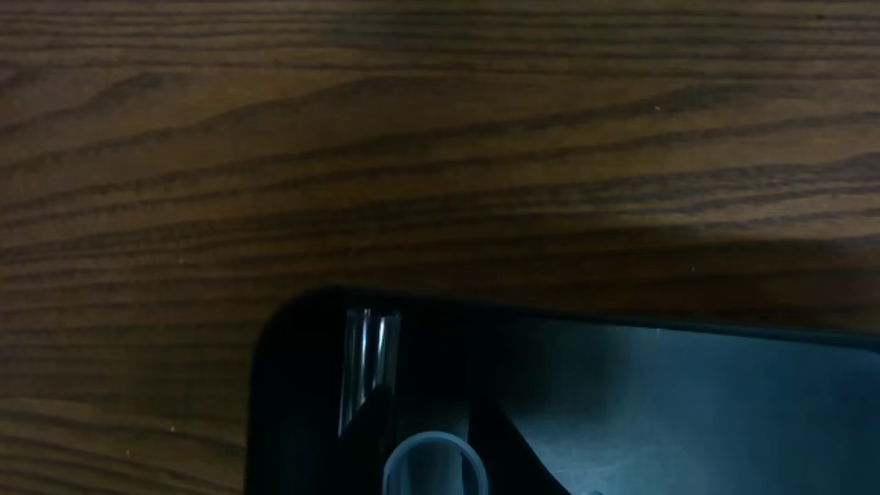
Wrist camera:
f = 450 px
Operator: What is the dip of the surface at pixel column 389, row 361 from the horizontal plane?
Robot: around 20 degrees
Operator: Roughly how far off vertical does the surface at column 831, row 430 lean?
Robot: around 88 degrees
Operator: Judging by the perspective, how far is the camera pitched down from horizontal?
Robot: around 84 degrees
